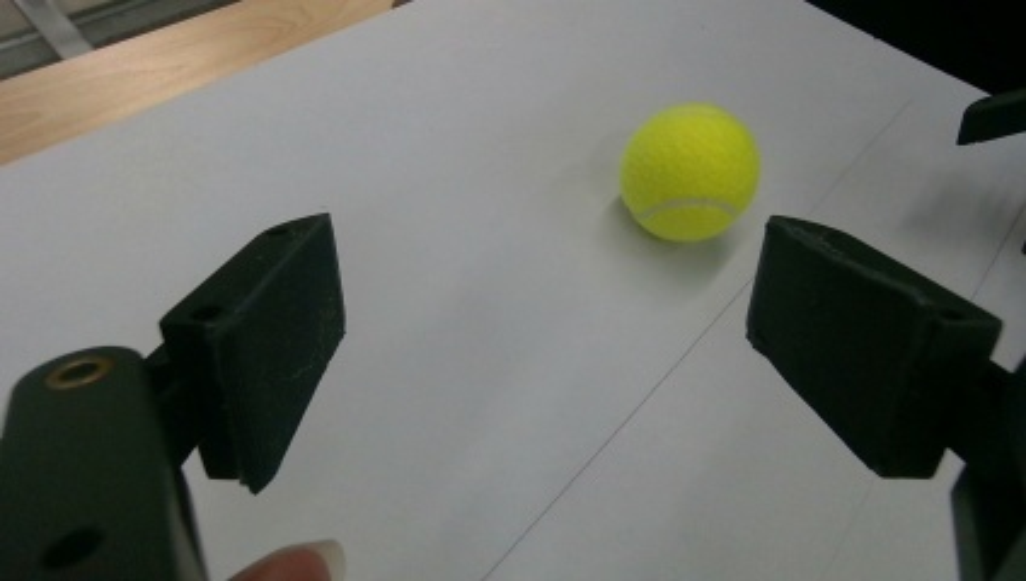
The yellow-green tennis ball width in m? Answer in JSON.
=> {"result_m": 0.06}
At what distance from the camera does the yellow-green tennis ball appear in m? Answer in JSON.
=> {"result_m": 0.23}
